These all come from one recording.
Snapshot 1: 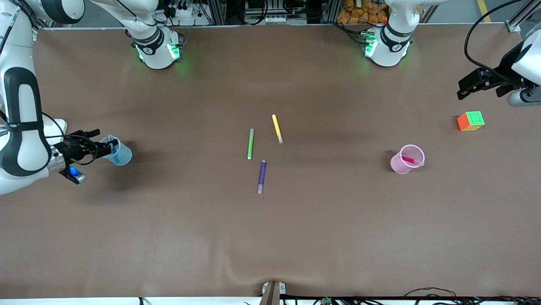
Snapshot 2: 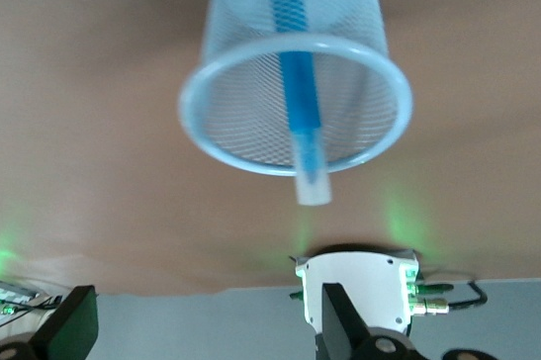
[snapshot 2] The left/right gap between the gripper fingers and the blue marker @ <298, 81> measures 0.040 metres right.
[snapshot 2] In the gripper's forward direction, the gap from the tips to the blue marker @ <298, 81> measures 0.022 metres.
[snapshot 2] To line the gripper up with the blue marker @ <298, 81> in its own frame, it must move 0.090 metres up.
